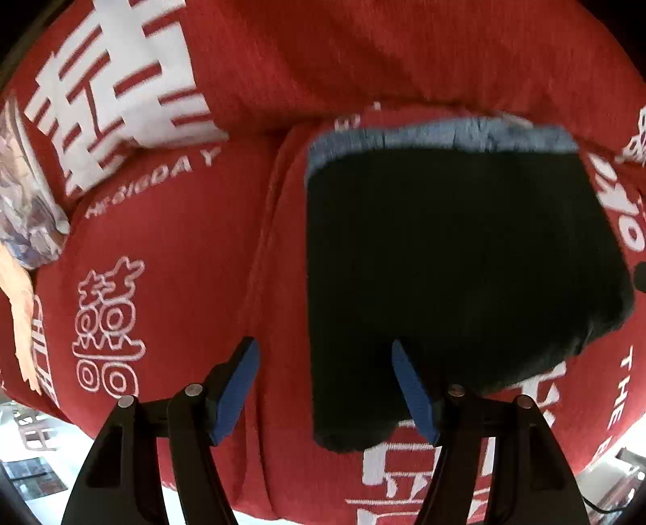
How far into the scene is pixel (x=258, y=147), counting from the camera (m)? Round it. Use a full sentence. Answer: Pixel (x=258, y=147) has a depth from the camera of 0.28 m.
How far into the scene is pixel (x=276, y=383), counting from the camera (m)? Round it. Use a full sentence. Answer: Pixel (x=276, y=383) has a depth from the camera of 0.20 m.
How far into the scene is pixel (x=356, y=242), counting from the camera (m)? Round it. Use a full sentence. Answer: Pixel (x=356, y=242) has a depth from the camera of 0.14 m.
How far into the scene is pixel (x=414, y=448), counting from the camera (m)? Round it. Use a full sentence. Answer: Pixel (x=414, y=448) has a depth from the camera of 0.15 m.
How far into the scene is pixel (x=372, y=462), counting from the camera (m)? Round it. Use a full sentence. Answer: Pixel (x=372, y=462) has a depth from the camera of 0.16 m.
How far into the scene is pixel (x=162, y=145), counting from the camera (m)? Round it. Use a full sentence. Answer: Pixel (x=162, y=145) has a depth from the camera of 0.26 m.
